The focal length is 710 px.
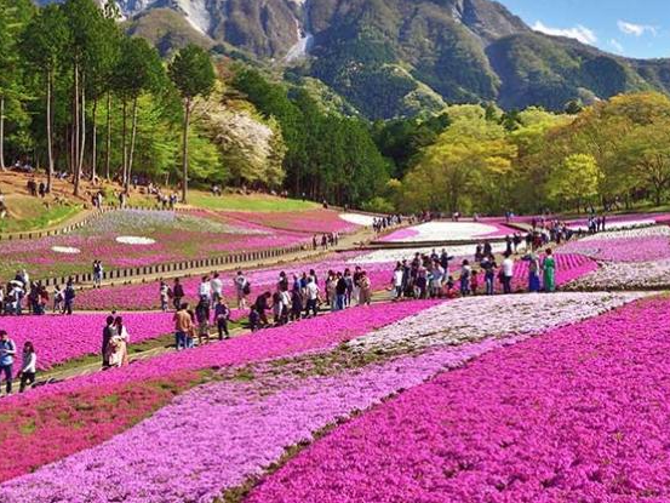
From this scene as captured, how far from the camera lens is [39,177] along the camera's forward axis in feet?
240

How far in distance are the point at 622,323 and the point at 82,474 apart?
15110 millimetres

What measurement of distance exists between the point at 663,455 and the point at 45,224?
5526cm

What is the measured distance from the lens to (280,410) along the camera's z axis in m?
17.5

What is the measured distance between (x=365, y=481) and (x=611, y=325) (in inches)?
454

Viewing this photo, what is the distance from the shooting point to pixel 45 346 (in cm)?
2847

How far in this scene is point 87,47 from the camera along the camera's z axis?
6825 cm

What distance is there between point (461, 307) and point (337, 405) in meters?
12.5

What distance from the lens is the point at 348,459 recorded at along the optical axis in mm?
13246

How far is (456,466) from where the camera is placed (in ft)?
40.6

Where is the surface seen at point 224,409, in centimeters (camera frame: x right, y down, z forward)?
(-281, 401, 1831)

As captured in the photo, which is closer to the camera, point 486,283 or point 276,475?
point 276,475

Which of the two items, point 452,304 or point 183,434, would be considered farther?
point 452,304

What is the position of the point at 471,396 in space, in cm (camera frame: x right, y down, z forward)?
(307, 325, 1592)

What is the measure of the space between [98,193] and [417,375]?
5810cm

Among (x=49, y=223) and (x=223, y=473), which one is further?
(x=49, y=223)

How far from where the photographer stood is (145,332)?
31.0 meters

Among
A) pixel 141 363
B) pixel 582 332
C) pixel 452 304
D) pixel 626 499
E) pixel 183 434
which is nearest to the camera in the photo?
pixel 626 499

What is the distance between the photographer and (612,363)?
16471 mm

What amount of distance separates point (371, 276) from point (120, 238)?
82.8 ft

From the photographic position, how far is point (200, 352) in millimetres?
25559

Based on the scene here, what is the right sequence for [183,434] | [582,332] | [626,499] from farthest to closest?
[582,332] > [183,434] > [626,499]

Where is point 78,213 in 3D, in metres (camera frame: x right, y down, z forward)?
(-22.91, -3.38, 63.43)
